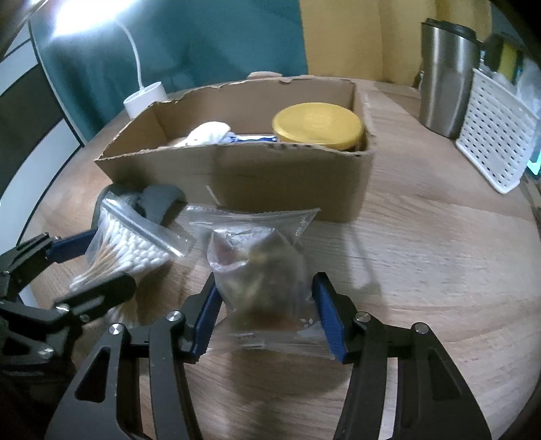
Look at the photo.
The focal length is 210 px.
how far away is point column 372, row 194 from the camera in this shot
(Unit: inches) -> 6.2 inches
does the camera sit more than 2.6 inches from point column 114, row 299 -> Yes
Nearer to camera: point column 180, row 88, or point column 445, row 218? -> Point column 445, row 218
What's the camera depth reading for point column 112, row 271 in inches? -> 4.4 inches
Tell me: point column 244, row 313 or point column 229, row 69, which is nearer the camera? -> Point column 244, row 313
